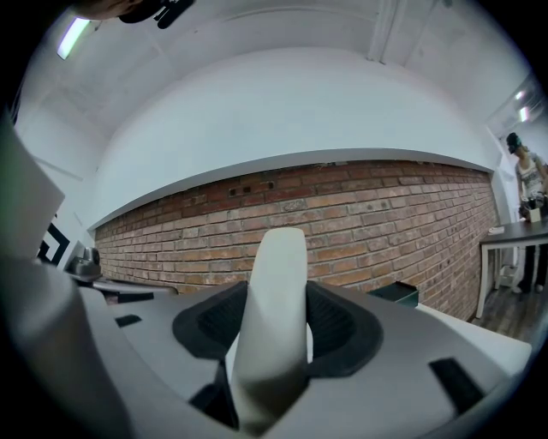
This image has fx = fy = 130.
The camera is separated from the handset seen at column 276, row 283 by 95 millimeters.
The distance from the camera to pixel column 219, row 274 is 563 millimeters.
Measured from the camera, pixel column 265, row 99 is 578 millimeters away.
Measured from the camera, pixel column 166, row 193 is 611 millimeters away.
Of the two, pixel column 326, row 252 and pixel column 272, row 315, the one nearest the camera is pixel column 272, row 315.
